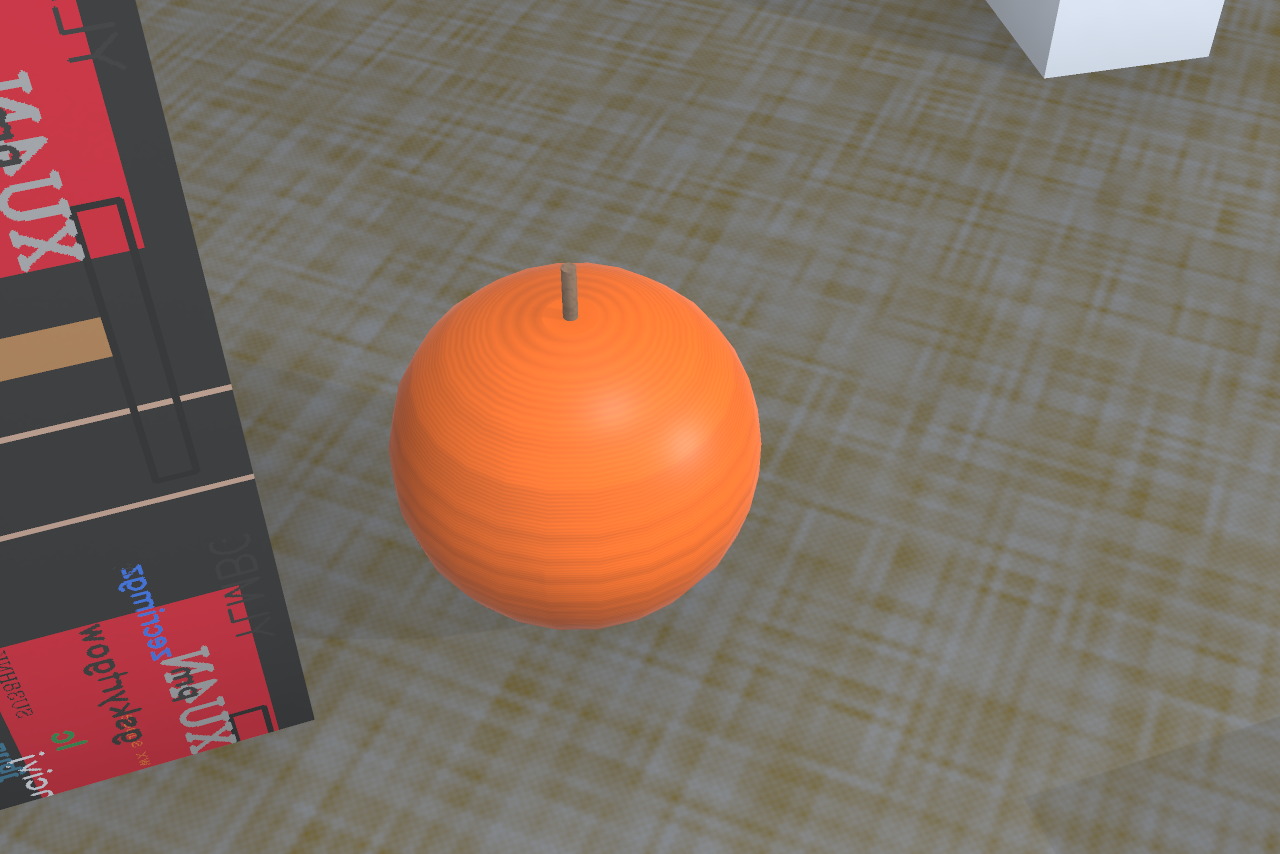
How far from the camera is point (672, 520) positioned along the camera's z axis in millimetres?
256

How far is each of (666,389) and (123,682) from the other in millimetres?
97

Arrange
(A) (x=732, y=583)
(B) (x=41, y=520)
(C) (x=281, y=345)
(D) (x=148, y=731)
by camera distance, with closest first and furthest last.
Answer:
(B) (x=41, y=520), (D) (x=148, y=731), (A) (x=732, y=583), (C) (x=281, y=345)

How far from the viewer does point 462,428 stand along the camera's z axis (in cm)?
25.4

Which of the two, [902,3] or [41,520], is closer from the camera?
[41,520]

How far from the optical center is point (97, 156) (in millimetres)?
189

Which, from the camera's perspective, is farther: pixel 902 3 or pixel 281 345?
pixel 902 3

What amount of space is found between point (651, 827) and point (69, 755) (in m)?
0.095

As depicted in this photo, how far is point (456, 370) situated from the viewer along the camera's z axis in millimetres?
258

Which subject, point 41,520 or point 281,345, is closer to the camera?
point 41,520

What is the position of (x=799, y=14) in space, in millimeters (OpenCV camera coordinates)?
(44, -114, 441)

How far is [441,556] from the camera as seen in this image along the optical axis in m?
0.266

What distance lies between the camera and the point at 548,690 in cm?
28.0

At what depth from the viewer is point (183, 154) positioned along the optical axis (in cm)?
39.4

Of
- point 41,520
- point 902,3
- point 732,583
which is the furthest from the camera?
point 902,3

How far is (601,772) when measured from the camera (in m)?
0.268

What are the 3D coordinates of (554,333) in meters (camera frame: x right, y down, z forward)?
(-0.014, -0.015, 0.257)

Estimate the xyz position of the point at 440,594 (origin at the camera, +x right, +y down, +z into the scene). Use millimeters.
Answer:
(-37, 31, 296)

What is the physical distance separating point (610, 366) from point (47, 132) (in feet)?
0.318

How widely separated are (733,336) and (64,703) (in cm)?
15.9

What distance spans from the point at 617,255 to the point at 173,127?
0.405 feet

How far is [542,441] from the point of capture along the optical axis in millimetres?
250

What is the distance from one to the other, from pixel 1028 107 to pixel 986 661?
17.9 centimetres
